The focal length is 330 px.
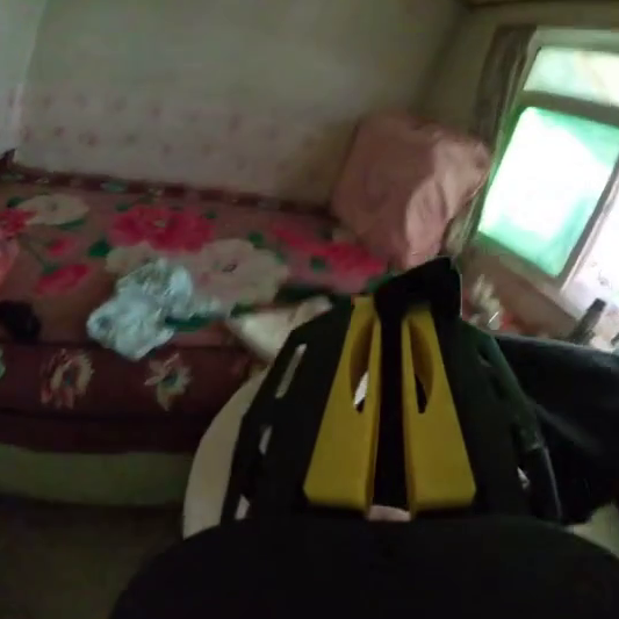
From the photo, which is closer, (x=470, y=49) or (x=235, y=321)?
(x=235, y=321)

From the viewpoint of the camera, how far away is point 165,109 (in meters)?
1.917

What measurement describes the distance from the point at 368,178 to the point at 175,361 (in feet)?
6.151

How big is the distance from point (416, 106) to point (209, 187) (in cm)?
181.4

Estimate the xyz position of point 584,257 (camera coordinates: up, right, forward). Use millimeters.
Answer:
(311, 1592, 1433)

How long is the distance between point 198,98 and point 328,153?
3.522 ft

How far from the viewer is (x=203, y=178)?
2254mm

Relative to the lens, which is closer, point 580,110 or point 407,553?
point 407,553

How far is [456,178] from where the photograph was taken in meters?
1.818

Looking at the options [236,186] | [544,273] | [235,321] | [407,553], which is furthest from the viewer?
[236,186]

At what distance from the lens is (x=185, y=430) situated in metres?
0.813

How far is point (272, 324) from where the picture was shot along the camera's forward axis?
3.672 feet

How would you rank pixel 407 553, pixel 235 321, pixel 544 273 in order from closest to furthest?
1. pixel 407 553
2. pixel 235 321
3. pixel 544 273

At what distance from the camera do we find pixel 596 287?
4.716ft

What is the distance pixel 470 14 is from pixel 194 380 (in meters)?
3.334

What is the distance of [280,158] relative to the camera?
92.03 inches

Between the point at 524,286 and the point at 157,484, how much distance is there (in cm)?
202.9

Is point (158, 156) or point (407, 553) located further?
point (158, 156)

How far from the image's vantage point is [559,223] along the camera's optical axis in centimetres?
157.0

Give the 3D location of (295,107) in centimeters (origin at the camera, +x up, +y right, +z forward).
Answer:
(146.6, -16.9, 215.1)

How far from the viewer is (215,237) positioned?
5.539 feet

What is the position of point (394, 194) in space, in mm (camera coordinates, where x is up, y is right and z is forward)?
(752, 530, 1991)

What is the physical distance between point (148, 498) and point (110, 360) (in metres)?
0.470
